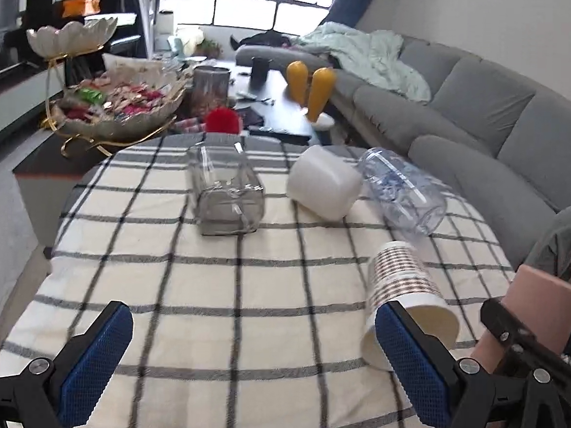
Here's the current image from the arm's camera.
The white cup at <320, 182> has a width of 7.7 cm.
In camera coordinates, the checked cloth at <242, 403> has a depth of 16.6 cm.
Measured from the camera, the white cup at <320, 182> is 30.3 cm away.
